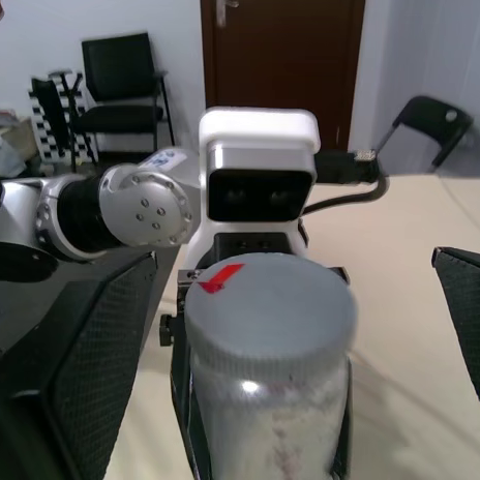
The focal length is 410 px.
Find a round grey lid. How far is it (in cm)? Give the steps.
Location: (273, 317)
Endpoints: (185, 317), (355, 317)
Span in pixels = 355 - 185 = 170 px
Physical span ≈ 4.1 cm
Distance = focal length × physical span / span in pixels = 410 × 4.1 / 170 = 9.9 cm
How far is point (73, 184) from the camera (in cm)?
28.9
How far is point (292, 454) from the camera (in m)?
0.096
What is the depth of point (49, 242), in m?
0.291
